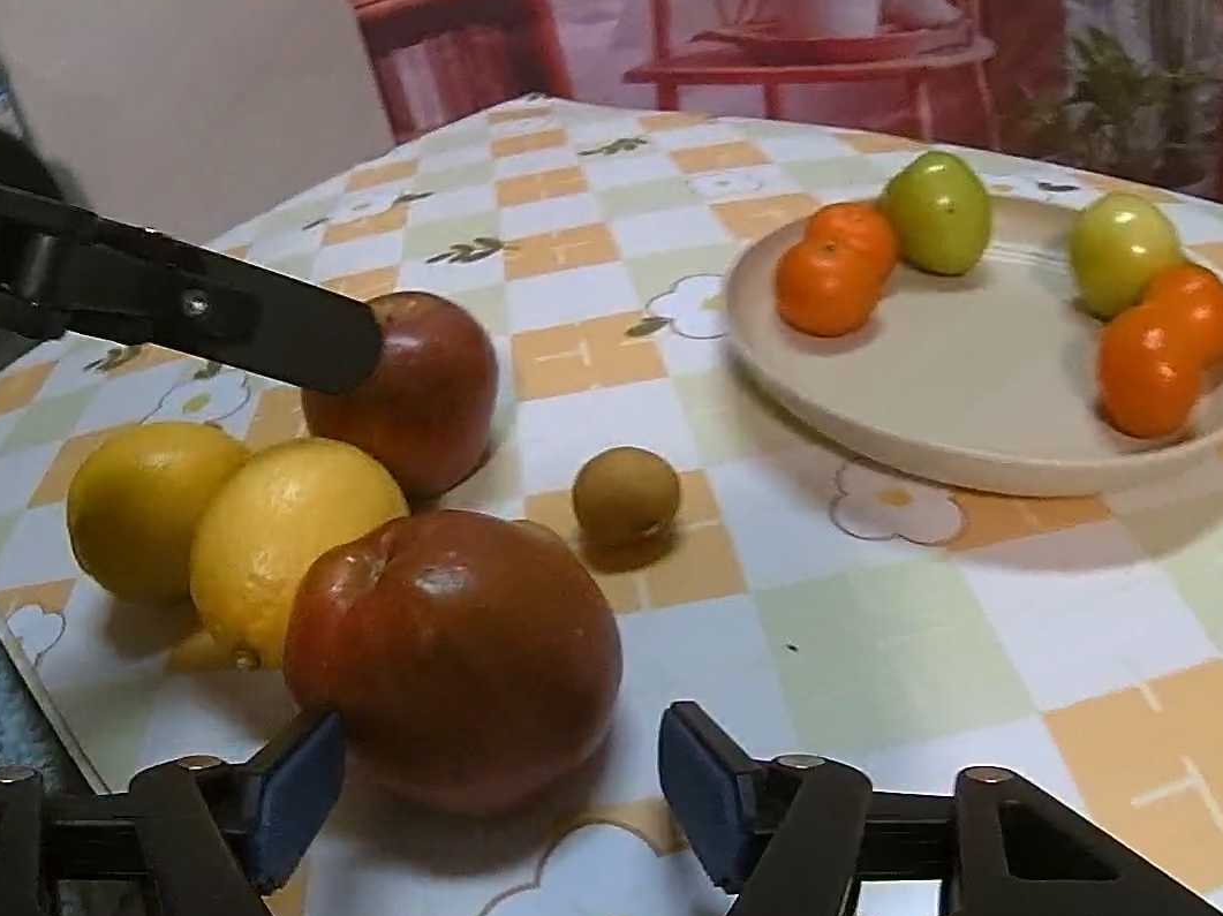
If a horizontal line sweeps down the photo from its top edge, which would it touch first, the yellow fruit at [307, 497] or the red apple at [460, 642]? the yellow fruit
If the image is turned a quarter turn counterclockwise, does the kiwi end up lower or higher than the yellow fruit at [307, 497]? higher
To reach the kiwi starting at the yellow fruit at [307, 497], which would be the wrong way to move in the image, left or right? left
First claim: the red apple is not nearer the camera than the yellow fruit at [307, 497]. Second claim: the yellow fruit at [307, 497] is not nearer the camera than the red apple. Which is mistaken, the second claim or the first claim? the first claim
